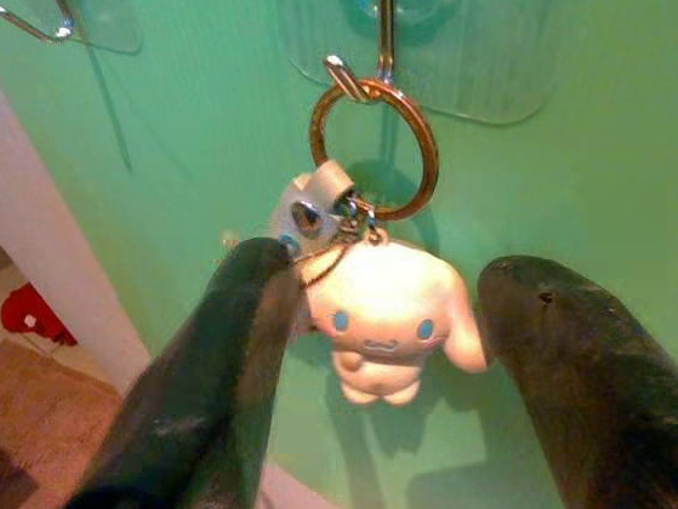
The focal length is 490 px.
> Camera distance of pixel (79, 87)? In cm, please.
About 18.0 centimetres.
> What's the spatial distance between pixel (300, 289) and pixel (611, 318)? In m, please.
About 0.061 metres.
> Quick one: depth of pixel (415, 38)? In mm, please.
About 89 millimetres.
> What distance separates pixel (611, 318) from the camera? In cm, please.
About 7.4 centimetres.
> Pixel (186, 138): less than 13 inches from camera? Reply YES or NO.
YES.
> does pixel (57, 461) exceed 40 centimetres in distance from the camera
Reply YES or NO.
YES.
